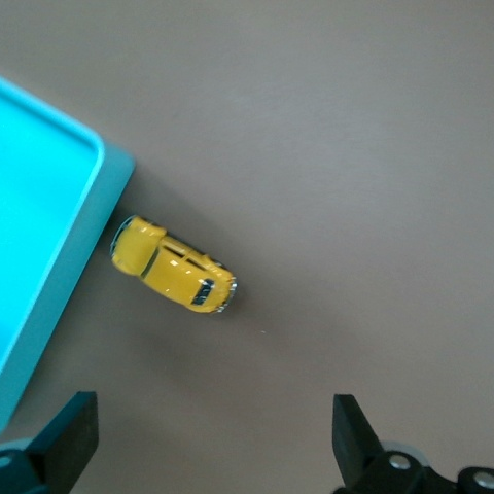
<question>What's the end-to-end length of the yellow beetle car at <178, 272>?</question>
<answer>0.112 m</answer>
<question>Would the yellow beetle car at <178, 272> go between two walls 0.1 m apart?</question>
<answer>yes</answer>
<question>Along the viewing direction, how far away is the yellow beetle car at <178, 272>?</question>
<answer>0.323 m</answer>
